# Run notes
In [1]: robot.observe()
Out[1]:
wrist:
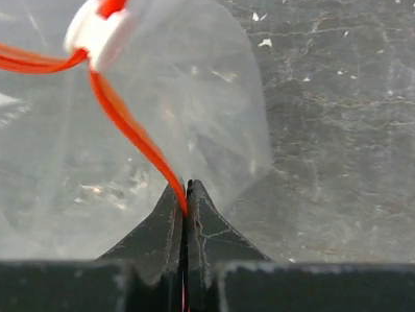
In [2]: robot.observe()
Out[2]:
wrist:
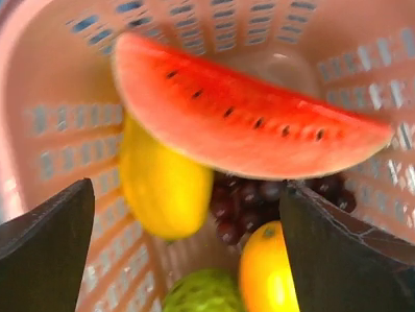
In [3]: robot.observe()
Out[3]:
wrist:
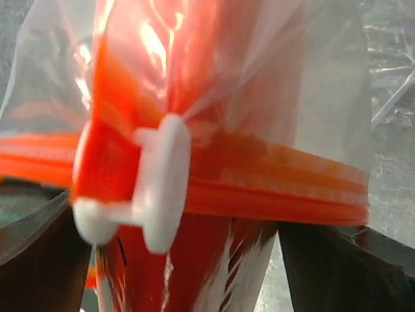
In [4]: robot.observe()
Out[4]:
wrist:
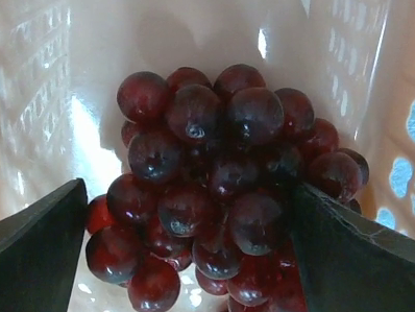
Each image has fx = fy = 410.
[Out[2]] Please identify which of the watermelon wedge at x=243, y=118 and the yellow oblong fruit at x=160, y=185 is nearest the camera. The watermelon wedge
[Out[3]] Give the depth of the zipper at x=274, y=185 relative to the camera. 91 millimeters
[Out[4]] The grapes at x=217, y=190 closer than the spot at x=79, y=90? Yes
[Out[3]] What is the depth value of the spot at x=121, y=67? 88 millimeters
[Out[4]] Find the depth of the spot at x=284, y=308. 132 millimeters
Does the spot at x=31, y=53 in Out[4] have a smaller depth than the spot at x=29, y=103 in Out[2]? Yes
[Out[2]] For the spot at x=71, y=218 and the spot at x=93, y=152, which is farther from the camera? The spot at x=93, y=152
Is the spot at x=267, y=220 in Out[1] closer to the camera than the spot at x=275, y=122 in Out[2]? No
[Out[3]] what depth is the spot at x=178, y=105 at 83 millimeters
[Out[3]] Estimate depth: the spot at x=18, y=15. 485 millimeters
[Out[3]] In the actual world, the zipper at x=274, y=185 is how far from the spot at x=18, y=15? 499 millimeters
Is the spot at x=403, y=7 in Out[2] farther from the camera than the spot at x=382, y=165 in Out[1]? No
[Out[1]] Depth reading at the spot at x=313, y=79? 330 millimeters
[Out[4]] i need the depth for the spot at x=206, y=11 137 millimeters
